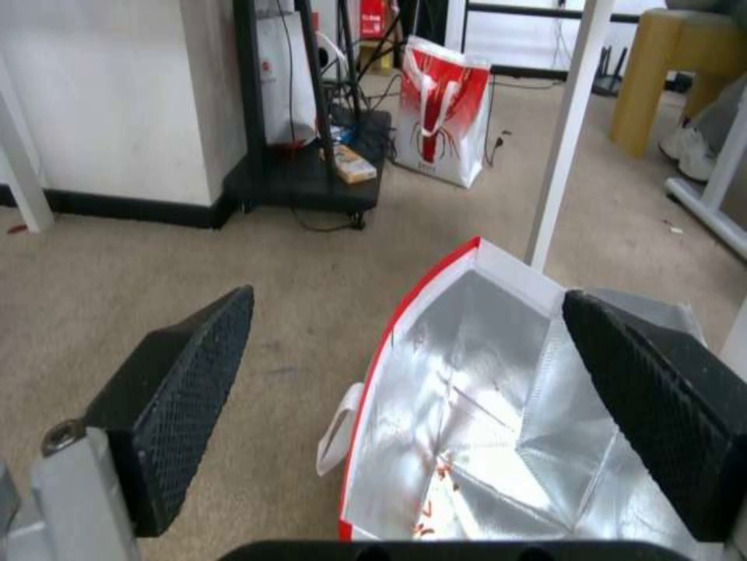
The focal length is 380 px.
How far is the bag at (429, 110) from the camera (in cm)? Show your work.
Actual size ≈ 28.7 cm
Opposite edges: (399, 107), (486, 116)
Size in the image = √((486 − 399)² + (116 − 107)²) = 87 px
Distance from the camera = focal length × actual size / size in the image = 380 × 28.7 / 87 = 125.4 cm
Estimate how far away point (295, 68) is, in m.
1.045
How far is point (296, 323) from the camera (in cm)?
77.0
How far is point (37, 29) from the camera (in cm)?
83.4
